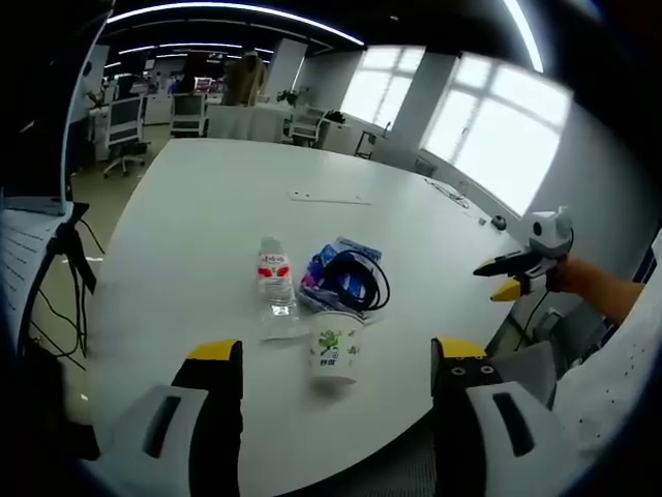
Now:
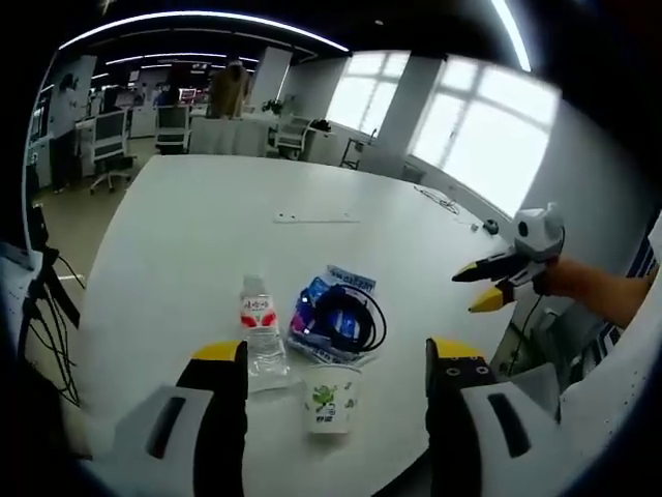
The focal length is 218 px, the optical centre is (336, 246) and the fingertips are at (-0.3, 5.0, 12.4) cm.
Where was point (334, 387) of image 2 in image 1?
[339, 332]
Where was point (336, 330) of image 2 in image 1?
[344, 289]
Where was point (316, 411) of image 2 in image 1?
[320, 354]
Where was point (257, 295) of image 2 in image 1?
[273, 253]
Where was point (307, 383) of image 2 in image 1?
[314, 332]
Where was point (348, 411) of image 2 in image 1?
[350, 357]
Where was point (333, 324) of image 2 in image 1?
[341, 284]
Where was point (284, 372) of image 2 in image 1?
[294, 320]
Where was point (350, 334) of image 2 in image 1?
[356, 295]
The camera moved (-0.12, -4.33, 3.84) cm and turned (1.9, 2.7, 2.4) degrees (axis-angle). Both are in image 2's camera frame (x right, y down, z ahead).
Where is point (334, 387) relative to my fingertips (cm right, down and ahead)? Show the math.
Match in image 1: (339, 332)
Lens distortion: too large to triangulate
Estimated depth: about 19.9 cm
Right of the camera: about -0.2 cm
Down from the camera: about 15.2 cm
Offset = (right, down, depth) - fingertips = (-0.2, 15.2, 19.9) - (-0.3, 5.0, 12.4) = (0.1, 10.2, 7.5) cm
Between the fingers? no
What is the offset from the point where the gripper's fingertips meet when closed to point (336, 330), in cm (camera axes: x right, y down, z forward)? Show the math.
Match in image 1: (344, 289)
Lens distortion: too large to triangulate
Estimated depth: about 29.2 cm
Right of the camera: about 0.0 cm
Down from the camera: about 11.9 cm
Offset = (right, down, depth) - fingertips = (0.0, 11.9, 29.2) - (-0.3, 5.0, 12.4) = (0.3, 6.9, 16.8) cm
Between the fingers? no
